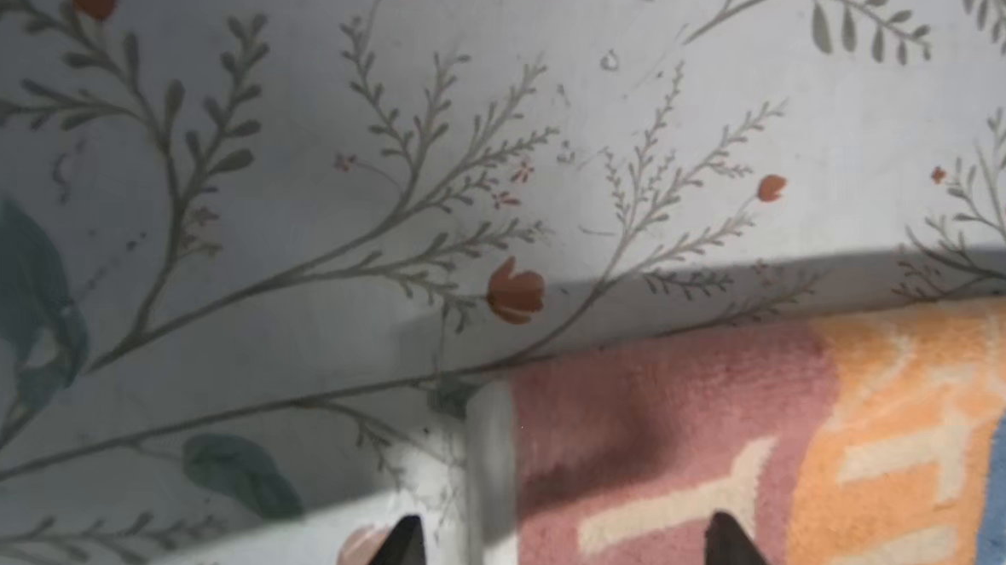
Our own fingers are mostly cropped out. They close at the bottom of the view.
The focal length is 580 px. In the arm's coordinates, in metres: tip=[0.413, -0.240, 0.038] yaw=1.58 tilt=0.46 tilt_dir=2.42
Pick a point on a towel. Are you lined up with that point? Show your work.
Towel: at (997, 474)
Where the gripper would land: (544, 524)
Offset right in the image ≈ 0.124 m
Offset up in the image ≈ -0.017 m (as if seen from straight overhead; perspective puts the point's pixel above the landing spot)
Image right, in the arm's axes = (cos(yaw), sin(yaw)) = (cos(1.58), sin(1.58)) = (-0.009, 1.000)
Image up, in the arm's axes = (-sin(yaw), cos(yaw)) = (-1.000, -0.009)
Move = offset right · image right + offset up · image up = 0.124 · (-0.009, 1.000) + (-0.017) · (-1.000, -0.009) = (0.016, 0.124) m
New position = tip + move = (0.413, -0.240) + (0.016, 0.124) = (0.429, -0.116) m
Distance to move = √(0.016² + 0.124²) = 0.125 m
Lined up (within 0.02 m)? 0.125 ≥ 0.02, so no
